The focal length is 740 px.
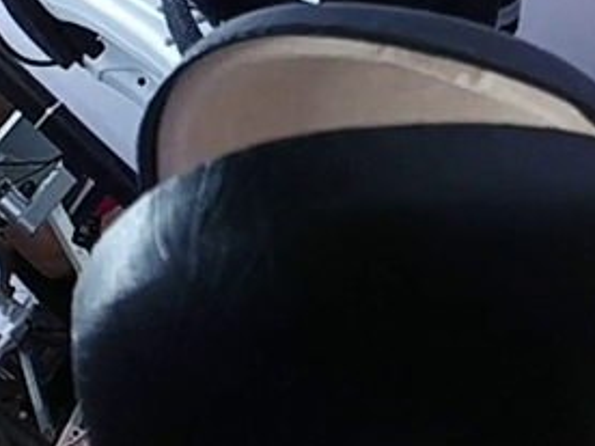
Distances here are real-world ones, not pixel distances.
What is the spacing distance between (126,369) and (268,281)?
0.017 metres

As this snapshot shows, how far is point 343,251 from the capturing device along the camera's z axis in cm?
6.2

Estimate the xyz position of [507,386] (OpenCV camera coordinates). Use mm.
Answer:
(20, 16, 68)

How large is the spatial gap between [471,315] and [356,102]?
0.022 meters

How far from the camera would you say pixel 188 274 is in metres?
0.063

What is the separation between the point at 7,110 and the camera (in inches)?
35.84

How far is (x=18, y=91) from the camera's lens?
2.572 feet

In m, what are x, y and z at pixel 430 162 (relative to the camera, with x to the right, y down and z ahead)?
(0.011, -0.005, 0.060)

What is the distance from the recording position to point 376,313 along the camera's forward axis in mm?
64

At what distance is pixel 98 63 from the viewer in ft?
1.561

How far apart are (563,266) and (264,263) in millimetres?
27

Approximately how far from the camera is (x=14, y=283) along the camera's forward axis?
10.215 ft

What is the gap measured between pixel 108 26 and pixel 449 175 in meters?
0.360

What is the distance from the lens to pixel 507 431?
0.232 ft

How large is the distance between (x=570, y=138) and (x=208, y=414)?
42 millimetres

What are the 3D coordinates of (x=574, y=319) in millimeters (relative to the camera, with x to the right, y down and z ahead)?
(26, 9, 65)

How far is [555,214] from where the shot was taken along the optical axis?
2.42 inches
